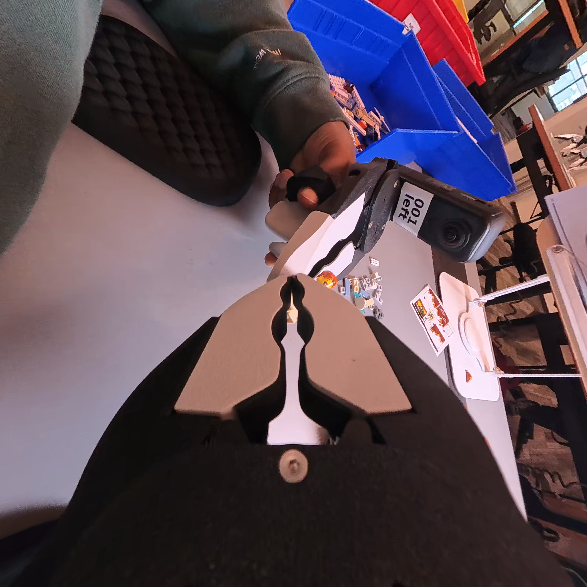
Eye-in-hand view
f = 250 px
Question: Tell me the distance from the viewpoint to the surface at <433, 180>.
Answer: Roughly 20.3 cm.

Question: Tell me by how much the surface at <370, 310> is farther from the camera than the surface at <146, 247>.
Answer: Roughly 13.5 cm.

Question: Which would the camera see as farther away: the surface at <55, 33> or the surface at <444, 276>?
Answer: The surface at <444, 276>.

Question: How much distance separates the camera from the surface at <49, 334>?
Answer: Roughly 15.7 cm.

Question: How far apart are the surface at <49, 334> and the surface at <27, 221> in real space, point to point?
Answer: Roughly 7.8 cm.

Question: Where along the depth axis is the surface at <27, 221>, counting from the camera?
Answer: Roughly 16.5 cm.

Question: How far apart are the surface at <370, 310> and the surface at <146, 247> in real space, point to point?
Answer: Roughly 26.9 cm.

